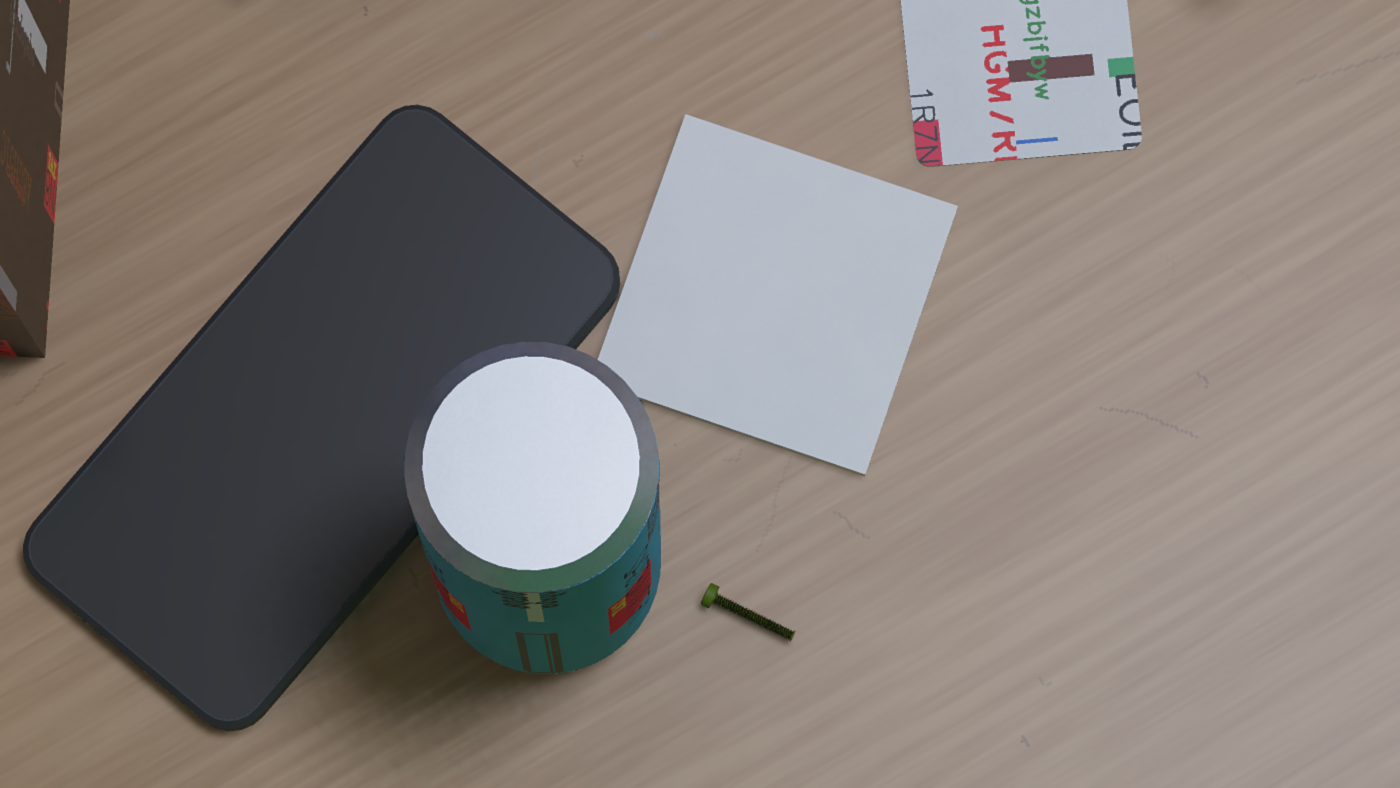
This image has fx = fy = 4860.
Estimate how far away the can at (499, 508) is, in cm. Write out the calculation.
True size ≈ 5.1 cm
Edge pixels: (412, 510), (659, 505)
Size in pixels = √((659 - 412)² + (510 - 505)²) = 247 px
Distance from the camera = focal length × true size / size in pixels = 4860 × 5.1 / 247 = 100.3 cm
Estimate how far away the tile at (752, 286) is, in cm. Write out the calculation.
True size ≈ 6.8 cm
Edge pixels: (638, 247), (910, 341)
Size in pixels = √((910 - 638)² + (341 - 247)²) = 288 px
Distance from the camera = focal length × true size / size in pixels = 4860 × 6.8 / 288 = 114.8 cm
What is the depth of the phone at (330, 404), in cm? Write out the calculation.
True size ≈ 14.5 cm
Edge pixels: (120, 651), (522, 180)
Size in pixels = √((522 - 120)² + (651 - 180)²) = 619 px
Distance from the camera = focal length × true size / size in pixels = 4860 × 14.5 / 619 = 113.8 cm
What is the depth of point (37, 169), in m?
1.12
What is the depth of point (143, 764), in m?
1.13
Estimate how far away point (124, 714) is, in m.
1.13
